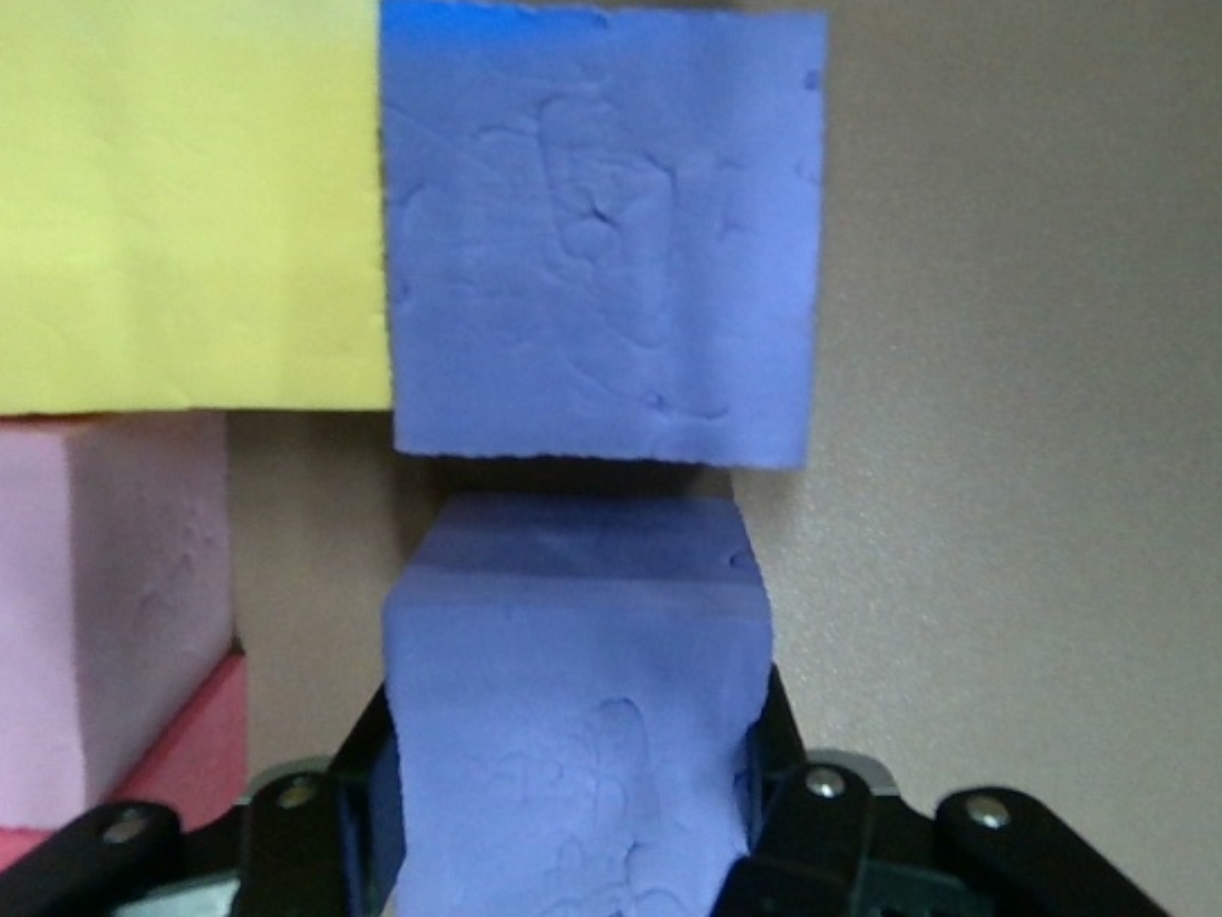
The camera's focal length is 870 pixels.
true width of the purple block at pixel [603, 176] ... 58 mm
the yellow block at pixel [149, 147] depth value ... 113 mm
